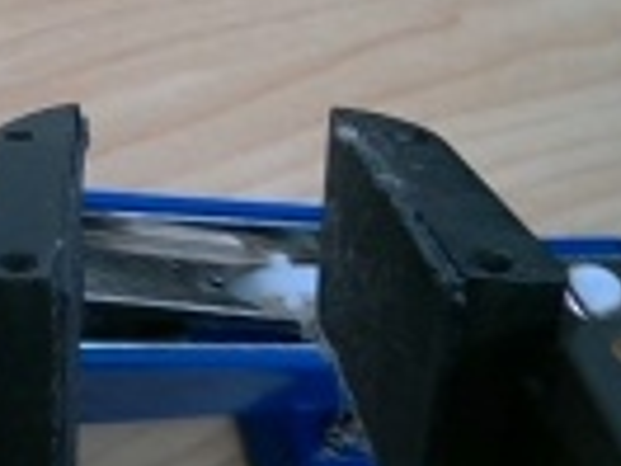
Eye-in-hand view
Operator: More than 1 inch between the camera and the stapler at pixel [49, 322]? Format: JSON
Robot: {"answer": true}
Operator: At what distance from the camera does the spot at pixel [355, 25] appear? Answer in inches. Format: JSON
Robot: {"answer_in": 9.4}
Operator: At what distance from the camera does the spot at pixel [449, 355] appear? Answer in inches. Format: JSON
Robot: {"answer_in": 3.2}
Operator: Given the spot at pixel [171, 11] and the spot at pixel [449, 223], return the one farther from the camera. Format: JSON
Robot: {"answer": "spot at pixel [171, 11]"}
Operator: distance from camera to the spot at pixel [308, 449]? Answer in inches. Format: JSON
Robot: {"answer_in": 5.7}
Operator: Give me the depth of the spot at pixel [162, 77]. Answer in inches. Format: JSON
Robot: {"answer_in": 7.7}
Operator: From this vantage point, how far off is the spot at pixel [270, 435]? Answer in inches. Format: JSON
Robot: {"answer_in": 5.8}
